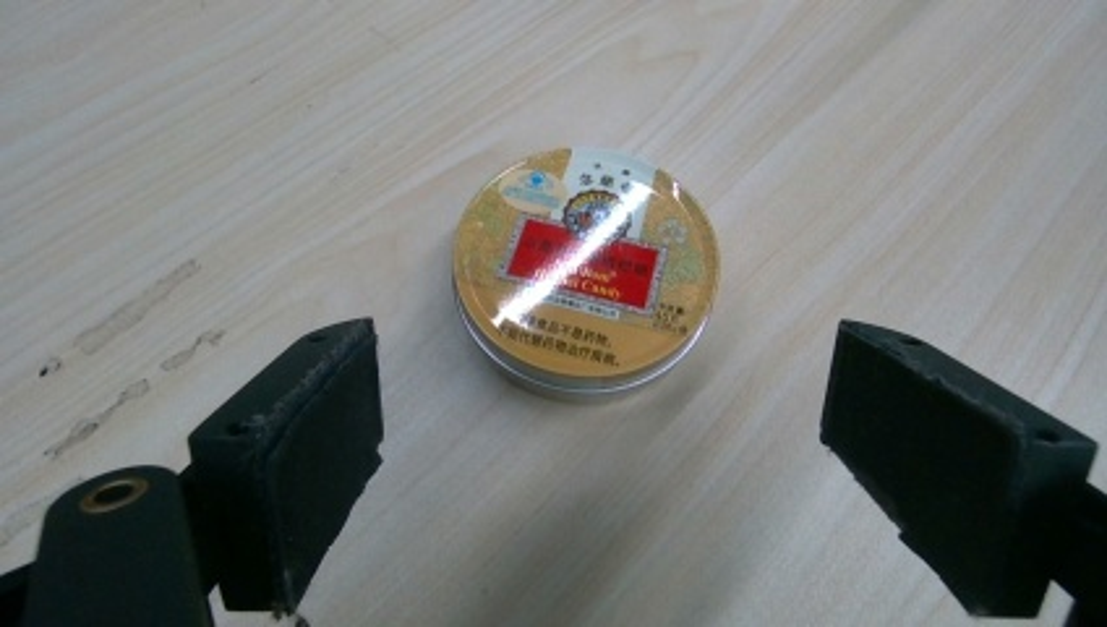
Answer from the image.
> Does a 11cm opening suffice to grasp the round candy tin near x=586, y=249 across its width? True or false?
True.
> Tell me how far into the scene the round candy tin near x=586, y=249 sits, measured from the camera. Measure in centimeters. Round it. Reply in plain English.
The round candy tin near x=586, y=249 lies at roughly 15cm from the camera.
